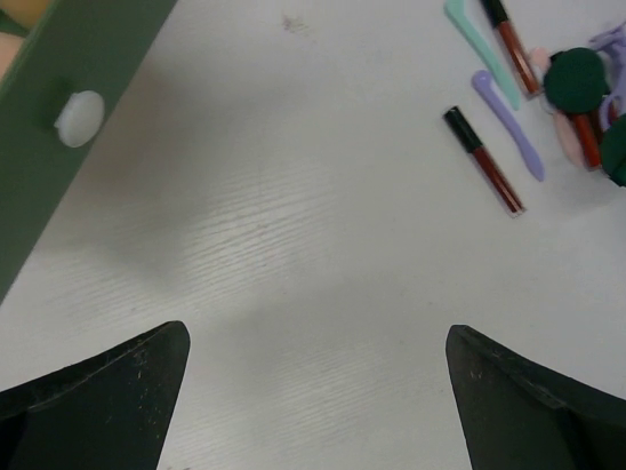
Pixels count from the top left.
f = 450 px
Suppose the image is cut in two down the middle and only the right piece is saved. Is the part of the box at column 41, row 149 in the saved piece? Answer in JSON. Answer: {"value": "no"}
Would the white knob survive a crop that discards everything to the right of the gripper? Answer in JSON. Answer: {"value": "yes"}
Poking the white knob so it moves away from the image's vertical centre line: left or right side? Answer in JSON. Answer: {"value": "right"}
